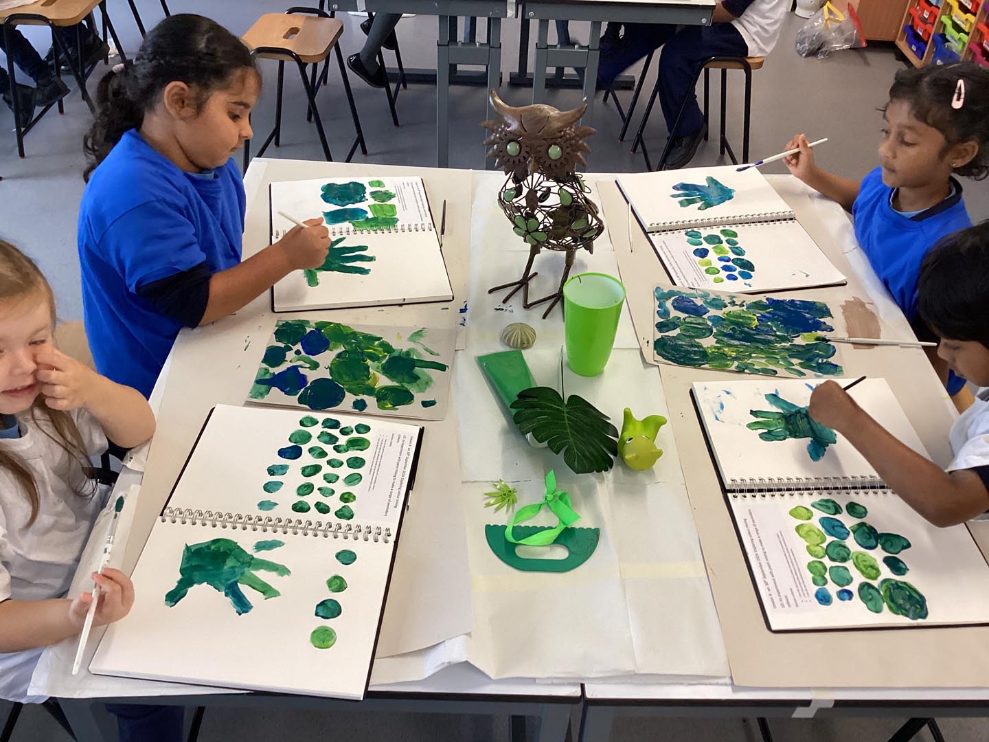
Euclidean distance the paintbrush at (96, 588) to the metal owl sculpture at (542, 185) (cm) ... 77
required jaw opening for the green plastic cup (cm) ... 7
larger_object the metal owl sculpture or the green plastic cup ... metal owl sculpture
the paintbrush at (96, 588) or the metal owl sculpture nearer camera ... paintbrush
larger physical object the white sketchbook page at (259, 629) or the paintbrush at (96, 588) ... white sketchbook page
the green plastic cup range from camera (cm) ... 135
